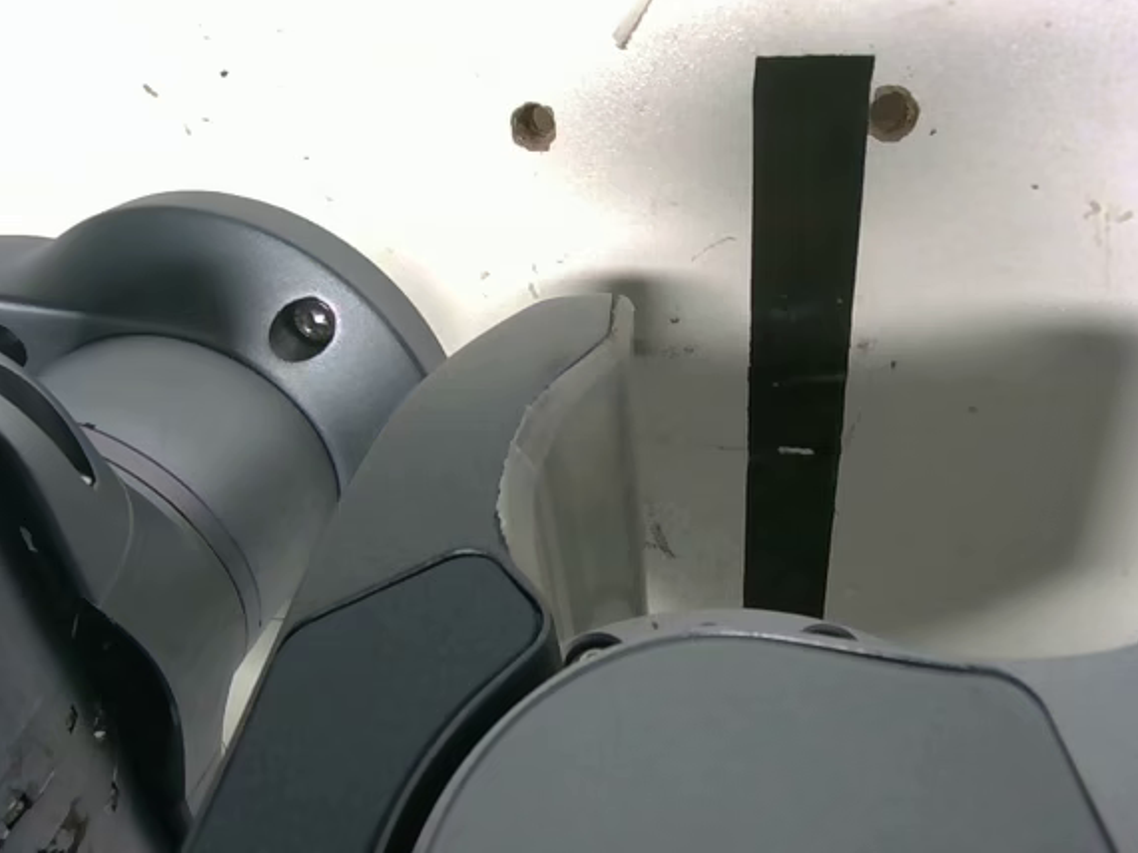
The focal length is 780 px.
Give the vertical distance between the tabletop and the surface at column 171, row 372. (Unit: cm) 3.3
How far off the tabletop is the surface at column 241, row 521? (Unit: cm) 5.0
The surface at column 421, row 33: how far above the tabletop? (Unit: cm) 0.0
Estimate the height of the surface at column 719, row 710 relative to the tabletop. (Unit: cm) 10.8
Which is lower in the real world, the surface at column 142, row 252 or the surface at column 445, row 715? surface at column 142, row 252
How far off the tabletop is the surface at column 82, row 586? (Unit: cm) 7.8
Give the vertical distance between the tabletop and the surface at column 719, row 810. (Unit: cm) 11.5
